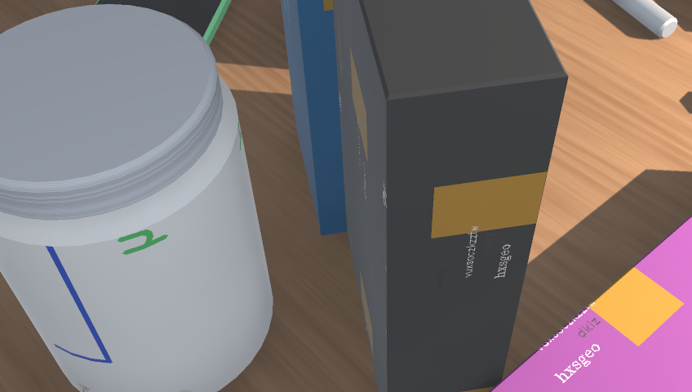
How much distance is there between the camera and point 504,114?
174mm

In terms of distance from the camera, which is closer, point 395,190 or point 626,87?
point 395,190

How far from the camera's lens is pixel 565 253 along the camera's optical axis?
33.8cm

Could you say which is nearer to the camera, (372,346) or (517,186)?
(517,186)

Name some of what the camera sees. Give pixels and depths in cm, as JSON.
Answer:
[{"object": "jar", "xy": [129, 202], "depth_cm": 21.5}]

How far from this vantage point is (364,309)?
0.312 metres

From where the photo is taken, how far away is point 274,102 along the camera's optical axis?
407mm

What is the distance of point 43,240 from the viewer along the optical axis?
217 millimetres

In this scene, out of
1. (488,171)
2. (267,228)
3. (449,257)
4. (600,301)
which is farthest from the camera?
(267,228)

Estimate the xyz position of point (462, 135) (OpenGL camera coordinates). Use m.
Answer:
(0.026, 0.013, -0.176)

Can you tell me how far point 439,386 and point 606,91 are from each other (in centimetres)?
20.6

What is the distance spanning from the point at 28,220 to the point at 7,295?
0.443ft

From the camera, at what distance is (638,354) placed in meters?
0.266

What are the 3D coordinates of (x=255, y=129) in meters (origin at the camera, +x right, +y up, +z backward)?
(-0.045, 0.033, -0.395)

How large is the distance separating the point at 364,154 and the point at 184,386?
0.378 feet

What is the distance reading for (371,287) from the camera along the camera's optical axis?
264mm

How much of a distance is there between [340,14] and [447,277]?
0.276 feet

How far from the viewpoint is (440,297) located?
224mm
